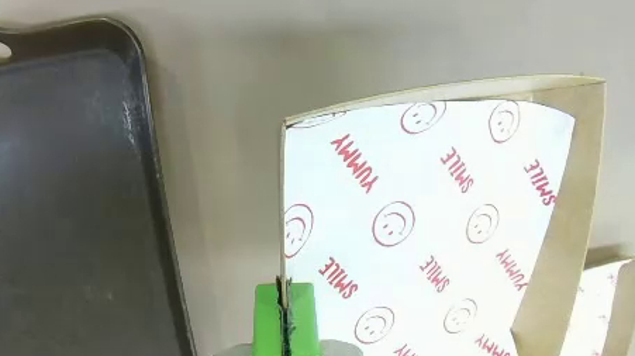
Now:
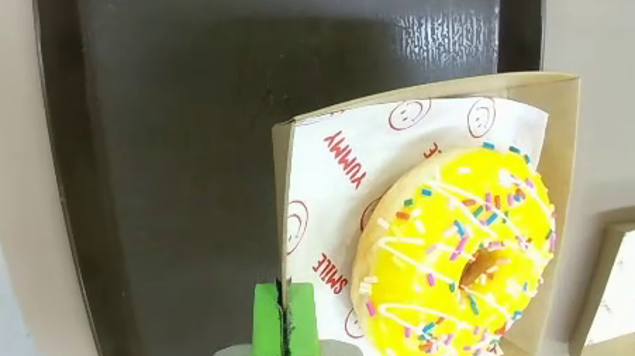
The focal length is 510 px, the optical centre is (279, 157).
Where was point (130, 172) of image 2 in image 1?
out of view
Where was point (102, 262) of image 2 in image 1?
out of view
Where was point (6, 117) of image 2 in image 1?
out of view
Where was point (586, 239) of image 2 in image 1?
hidden
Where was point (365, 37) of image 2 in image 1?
[35, 170]
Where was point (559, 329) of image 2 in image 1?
out of view
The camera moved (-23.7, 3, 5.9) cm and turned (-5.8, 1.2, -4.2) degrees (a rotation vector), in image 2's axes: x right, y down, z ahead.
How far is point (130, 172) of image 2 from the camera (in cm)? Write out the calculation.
Match in image 1: out of view, so can't triangulate
Depth: about 30.8 cm
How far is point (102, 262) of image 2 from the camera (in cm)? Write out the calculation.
Match in image 1: out of view, so can't triangulate
Depth: about 32.0 cm
